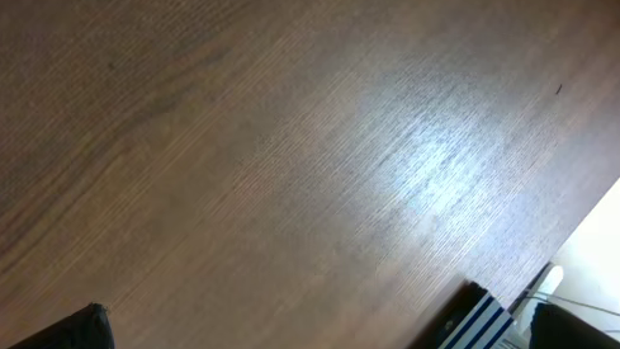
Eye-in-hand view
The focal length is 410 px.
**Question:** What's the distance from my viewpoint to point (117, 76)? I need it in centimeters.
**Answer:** 28.2

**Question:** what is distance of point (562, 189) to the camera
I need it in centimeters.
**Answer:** 44.0

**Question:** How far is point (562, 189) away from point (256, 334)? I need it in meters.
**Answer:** 0.351

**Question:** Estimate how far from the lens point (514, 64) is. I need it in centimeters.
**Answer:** 38.7

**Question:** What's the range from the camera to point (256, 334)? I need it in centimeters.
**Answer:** 35.5

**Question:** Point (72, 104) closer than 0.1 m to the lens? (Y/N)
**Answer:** N

